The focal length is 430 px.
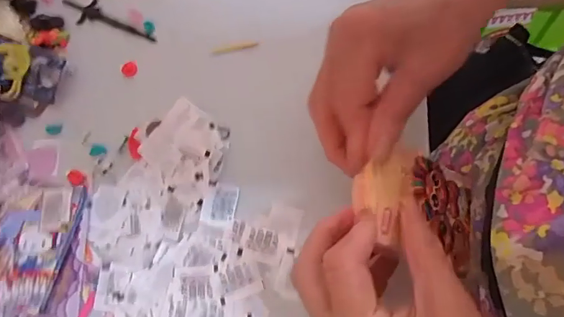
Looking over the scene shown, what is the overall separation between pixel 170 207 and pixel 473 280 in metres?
0.210

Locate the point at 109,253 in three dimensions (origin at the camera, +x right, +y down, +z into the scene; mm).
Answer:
(-125, 69, 313)

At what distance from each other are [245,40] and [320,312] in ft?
0.772

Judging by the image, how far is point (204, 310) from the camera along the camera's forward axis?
0.968 feet

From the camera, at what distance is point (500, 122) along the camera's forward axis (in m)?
0.309

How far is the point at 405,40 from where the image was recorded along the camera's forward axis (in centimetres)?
22.9

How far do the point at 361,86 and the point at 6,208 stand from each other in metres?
0.283

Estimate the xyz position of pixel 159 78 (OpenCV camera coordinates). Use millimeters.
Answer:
(-101, -66, 358)

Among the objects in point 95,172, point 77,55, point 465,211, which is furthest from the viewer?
point 77,55

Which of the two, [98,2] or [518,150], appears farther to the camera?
[98,2]

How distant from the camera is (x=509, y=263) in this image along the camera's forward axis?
0.224m

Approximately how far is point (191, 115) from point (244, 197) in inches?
2.90

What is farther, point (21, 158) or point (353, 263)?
point (21, 158)

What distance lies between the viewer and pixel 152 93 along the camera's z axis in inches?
13.90

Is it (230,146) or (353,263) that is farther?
(230,146)

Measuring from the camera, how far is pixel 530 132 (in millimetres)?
254

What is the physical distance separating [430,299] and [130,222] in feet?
0.702

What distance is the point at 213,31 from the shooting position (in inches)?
14.59

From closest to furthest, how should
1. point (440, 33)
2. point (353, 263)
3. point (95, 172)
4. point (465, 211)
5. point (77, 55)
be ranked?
1. point (353, 263)
2. point (440, 33)
3. point (465, 211)
4. point (95, 172)
5. point (77, 55)

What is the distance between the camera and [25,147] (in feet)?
1.138

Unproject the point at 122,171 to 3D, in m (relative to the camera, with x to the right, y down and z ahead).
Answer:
(-0.122, 0.010, 0.333)

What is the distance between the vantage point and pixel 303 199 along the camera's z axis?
31.5 cm

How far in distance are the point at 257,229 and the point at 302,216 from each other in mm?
33
